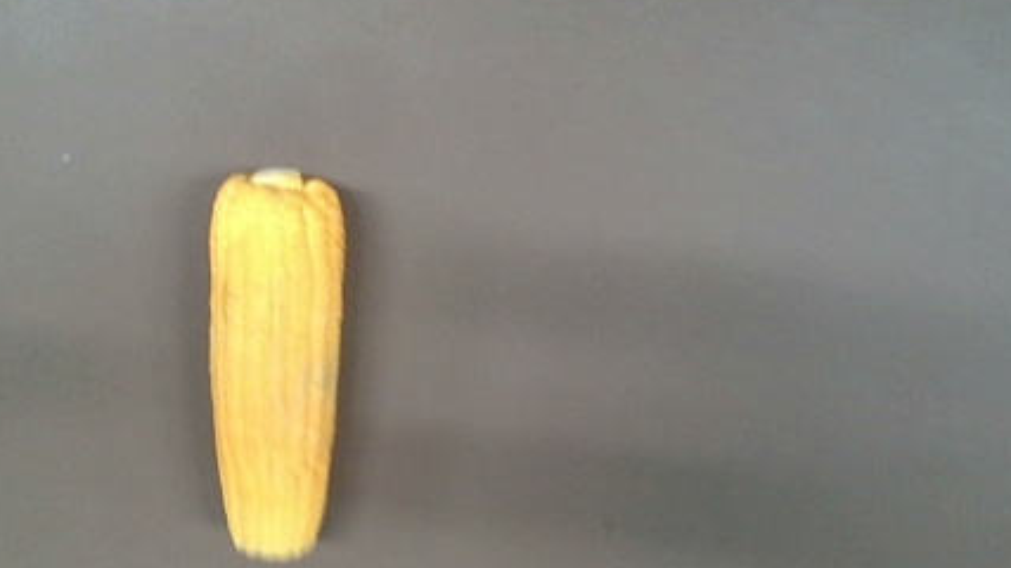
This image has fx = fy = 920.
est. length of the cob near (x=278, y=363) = 0.157 m
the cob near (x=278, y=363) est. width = 0.050 m
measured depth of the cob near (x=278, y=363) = 0.347 m
